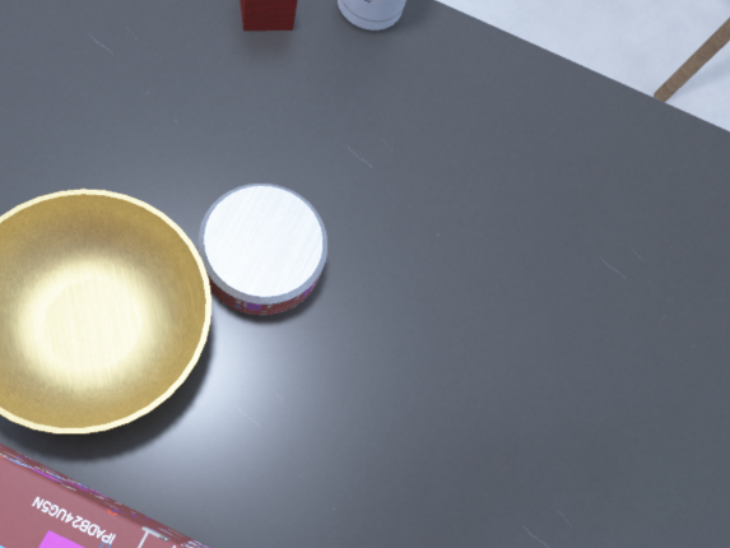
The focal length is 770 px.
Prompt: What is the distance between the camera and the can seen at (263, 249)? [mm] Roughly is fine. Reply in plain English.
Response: The z-distance from the camera to the can seen at (263, 249) is 498 millimetres.

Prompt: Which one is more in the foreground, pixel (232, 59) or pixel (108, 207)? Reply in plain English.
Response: Between pixel (232, 59) and pixel (108, 207), the lens is nearest to pixel (108, 207).

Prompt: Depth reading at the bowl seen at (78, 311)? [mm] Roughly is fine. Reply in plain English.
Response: From the viewpoint of this photo, the bowl seen at (78, 311) is 494 millimetres away.

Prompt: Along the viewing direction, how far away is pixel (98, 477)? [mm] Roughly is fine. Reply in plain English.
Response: Pixel (98, 477) is at a depth of 468 millimetres.

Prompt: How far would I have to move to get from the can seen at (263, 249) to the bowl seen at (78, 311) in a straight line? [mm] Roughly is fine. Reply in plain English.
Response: A straight line from the can seen at (263, 249) to the bowl seen at (78, 311) would be 126 millimetres long.

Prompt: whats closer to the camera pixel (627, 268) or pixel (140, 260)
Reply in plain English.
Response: Between pixel (627, 268) and pixel (140, 260), the lens is nearest to pixel (140, 260).

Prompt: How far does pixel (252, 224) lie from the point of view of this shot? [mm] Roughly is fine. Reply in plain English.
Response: In this image, the depth of pixel (252, 224) is roughly 502 millimetres.

